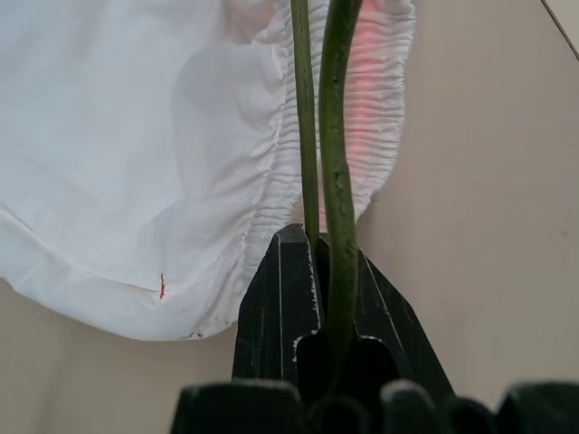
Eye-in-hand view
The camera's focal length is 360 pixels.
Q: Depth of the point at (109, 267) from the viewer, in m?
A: 0.144
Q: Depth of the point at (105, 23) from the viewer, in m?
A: 0.188
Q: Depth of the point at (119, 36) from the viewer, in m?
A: 0.187
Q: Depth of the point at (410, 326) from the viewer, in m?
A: 0.061
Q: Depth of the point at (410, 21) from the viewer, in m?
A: 0.108
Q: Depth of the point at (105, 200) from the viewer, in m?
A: 0.171
